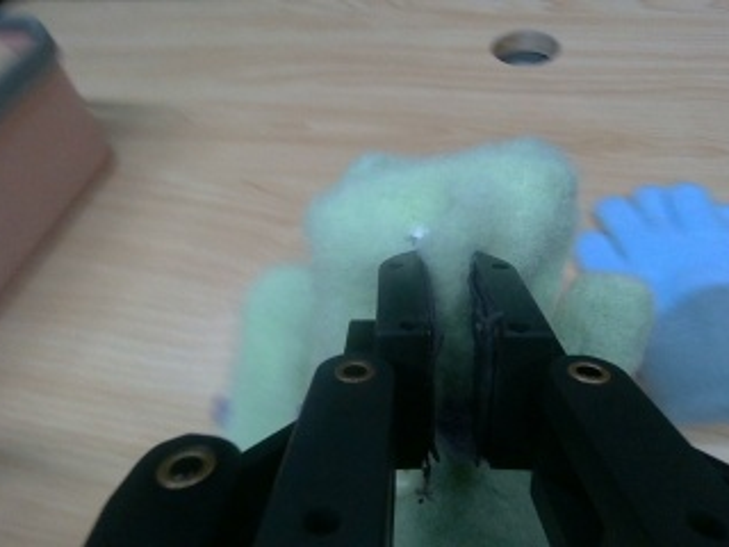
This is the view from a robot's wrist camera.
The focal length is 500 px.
Ranking the point at (459, 238) and the point at (67, 185) by depth, the farther comes out as the point at (67, 185).
The direct distance between the point at (367, 201) and the pale green mitten at (459, 206) works out to 0.9 inches.
The point at (367, 201) appears at a camera distance of 4.6 inches.
Seen from the camera, the pale green mitten at (459, 206) lies at a depth of 4.1 inches.
The camera sees the point at (657, 80) at a depth of 12.5 inches.
The point at (725, 90) appears at a camera distance of 11.9 inches.
